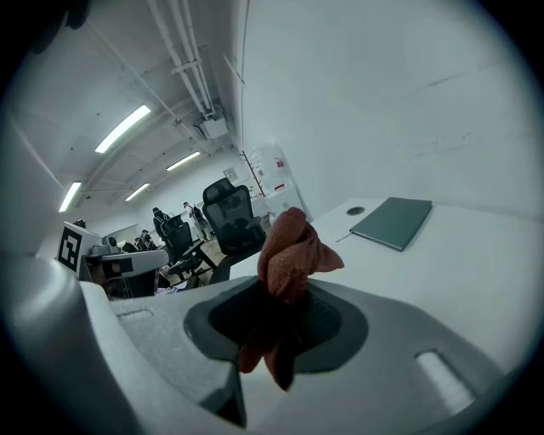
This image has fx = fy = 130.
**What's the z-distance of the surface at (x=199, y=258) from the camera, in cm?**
183.5 cm

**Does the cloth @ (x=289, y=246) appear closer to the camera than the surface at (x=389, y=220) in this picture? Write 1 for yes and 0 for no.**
1

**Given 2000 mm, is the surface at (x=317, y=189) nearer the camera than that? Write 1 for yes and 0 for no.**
1

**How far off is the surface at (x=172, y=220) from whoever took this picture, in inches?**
64.9 in

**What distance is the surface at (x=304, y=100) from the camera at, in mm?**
538 mm

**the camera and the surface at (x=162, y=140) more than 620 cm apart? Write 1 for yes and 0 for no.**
0

